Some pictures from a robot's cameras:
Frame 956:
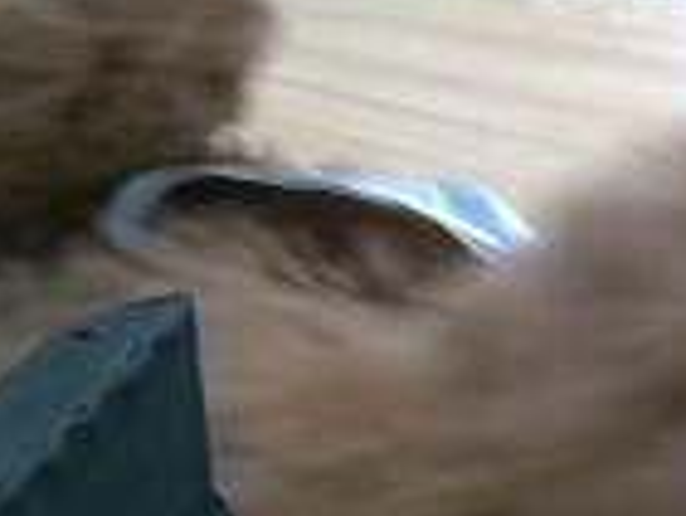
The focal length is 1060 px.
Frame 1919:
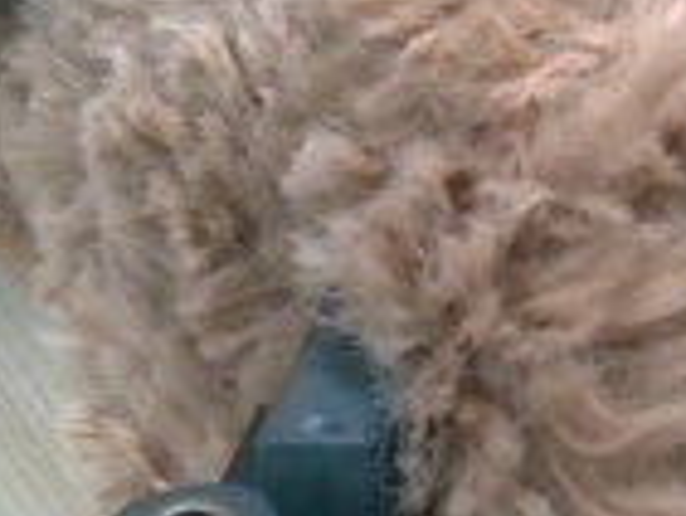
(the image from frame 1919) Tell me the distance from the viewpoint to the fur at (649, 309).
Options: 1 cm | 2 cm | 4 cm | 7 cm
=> 7 cm
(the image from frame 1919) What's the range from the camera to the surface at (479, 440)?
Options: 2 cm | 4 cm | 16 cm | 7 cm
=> 7 cm
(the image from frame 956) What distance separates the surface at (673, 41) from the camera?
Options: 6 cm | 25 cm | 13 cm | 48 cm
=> 48 cm
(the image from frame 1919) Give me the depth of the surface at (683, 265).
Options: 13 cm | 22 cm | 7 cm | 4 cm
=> 7 cm
